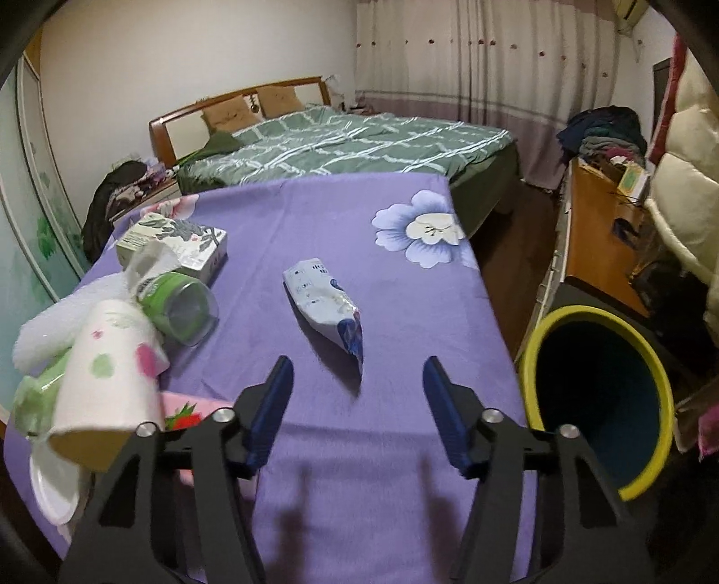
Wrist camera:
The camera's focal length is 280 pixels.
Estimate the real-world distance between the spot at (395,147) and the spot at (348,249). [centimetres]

approx. 108.0 centimetres

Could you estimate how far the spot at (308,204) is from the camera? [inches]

approx. 13.8 inches

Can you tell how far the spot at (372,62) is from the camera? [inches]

approx. 96.7 inches

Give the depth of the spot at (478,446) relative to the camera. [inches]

approx. 2.5 inches

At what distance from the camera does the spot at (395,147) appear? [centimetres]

approx. 113.8 centimetres

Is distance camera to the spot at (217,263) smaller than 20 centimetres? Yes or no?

no

